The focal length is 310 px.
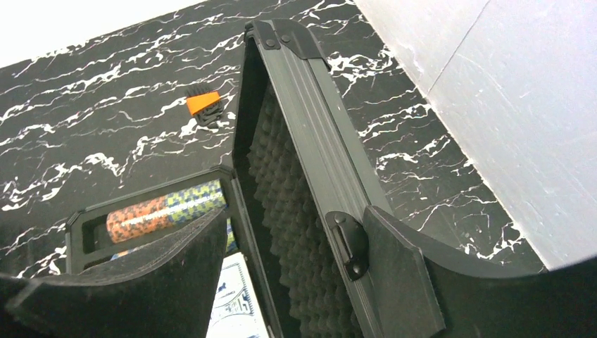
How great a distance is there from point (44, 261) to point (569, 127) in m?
0.625

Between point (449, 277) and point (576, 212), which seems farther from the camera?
point (576, 212)

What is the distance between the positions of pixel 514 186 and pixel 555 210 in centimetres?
5.2

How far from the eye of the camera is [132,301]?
0.211 ft

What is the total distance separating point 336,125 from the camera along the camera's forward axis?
0.169m

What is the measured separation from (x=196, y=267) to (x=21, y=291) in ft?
0.208

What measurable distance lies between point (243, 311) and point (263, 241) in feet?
0.252

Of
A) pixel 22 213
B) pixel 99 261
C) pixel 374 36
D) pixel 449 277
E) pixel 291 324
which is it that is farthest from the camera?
pixel 374 36

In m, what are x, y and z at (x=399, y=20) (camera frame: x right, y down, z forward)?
(0.155, -0.233, 0.468)

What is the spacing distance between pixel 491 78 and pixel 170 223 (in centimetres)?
40.9

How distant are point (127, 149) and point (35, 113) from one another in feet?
0.595

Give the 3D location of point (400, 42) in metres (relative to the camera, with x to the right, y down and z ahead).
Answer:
(0.161, -0.206, 0.484)

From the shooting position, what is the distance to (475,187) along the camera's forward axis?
0.417m

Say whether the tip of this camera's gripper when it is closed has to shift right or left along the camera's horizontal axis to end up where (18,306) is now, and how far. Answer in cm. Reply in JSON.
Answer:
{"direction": "left", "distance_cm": 3.7}

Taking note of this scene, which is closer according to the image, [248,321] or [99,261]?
[248,321]

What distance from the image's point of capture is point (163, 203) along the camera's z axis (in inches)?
13.77

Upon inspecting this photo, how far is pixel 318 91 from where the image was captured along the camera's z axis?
0.177 metres

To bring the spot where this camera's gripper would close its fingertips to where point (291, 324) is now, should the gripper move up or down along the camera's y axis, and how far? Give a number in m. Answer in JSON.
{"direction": "down", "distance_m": 0.135}

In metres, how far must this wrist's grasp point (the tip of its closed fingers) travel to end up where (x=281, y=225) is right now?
0.170

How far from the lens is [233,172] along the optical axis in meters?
0.377

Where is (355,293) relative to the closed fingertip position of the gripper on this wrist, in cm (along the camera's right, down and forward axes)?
(2.7, 3.4, -1.7)

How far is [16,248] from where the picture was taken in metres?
0.404

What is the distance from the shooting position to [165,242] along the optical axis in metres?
0.097

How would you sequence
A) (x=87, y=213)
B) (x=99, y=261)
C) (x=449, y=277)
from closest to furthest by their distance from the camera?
(x=449, y=277) < (x=99, y=261) < (x=87, y=213)

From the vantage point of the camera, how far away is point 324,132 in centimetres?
16.6

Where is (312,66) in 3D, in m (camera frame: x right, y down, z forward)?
(0.008, -0.064, 0.185)
